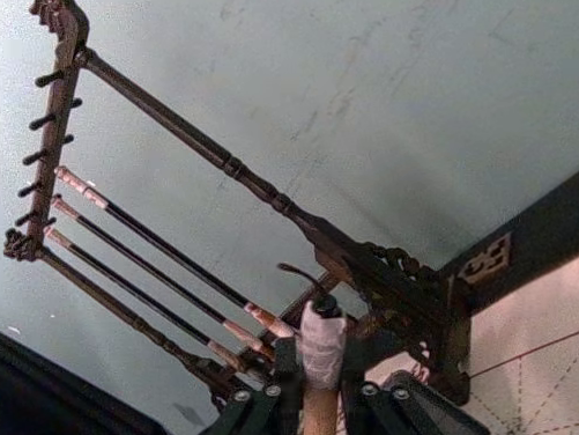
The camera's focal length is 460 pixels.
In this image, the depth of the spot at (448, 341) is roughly 0.302 m.
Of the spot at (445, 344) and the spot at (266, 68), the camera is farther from the spot at (266, 68).
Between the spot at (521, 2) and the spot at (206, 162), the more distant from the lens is the spot at (206, 162).
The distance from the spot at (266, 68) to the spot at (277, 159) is 0.088 m.
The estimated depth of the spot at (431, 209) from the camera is 0.402 m.
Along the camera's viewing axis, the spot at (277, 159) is 0.430 m out.
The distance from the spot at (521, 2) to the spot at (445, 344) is 0.224 m.
